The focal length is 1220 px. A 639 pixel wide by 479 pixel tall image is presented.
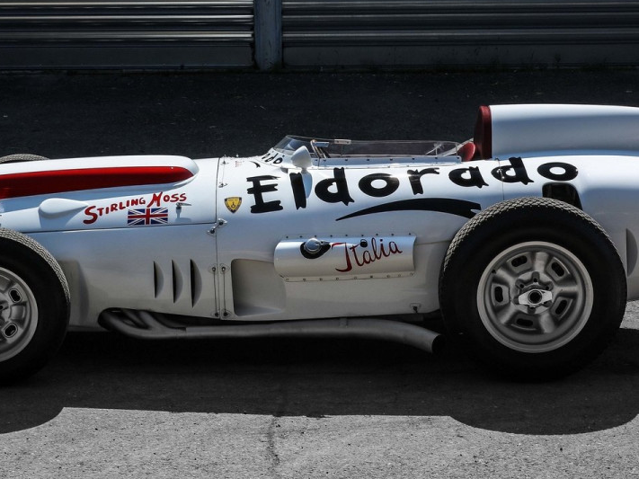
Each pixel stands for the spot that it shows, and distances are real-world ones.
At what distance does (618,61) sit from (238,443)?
8.23 meters

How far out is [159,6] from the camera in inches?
456

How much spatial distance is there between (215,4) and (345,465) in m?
7.78

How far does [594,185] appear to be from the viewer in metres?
5.42

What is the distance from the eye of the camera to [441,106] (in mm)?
10533

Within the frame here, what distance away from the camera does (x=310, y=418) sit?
4.96 m

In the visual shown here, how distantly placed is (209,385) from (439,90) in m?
6.32

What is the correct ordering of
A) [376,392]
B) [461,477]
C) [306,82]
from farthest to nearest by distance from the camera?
[306,82]
[376,392]
[461,477]

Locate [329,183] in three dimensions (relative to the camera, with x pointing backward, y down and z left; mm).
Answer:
(-5404, -247, -43)

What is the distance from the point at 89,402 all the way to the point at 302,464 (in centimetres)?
107

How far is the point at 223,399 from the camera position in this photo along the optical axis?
515 centimetres

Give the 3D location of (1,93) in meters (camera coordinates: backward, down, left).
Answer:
(-10.98, -1.33, 2.89)

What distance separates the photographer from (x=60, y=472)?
449cm

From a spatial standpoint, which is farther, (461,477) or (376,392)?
(376,392)

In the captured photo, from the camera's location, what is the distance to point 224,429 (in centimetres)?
485

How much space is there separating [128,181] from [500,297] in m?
1.73

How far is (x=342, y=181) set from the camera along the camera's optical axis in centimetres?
541

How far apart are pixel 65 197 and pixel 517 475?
2359 mm

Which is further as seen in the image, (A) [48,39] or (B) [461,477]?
(A) [48,39]

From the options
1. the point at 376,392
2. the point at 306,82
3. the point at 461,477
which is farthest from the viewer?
the point at 306,82

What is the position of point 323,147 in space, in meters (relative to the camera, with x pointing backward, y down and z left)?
(-5.76, -0.43, -0.02)

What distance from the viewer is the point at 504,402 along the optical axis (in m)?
5.07
